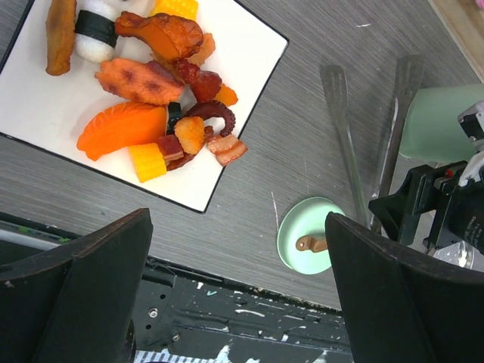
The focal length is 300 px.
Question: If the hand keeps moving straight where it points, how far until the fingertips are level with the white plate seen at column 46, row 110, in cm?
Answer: 13.1cm

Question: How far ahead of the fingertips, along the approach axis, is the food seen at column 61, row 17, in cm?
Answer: 15.7cm

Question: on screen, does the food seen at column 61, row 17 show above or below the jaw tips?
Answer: above

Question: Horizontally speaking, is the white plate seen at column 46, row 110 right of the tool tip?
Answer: no

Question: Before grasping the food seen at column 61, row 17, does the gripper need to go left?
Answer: yes

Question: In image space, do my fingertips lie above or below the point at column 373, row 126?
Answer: below

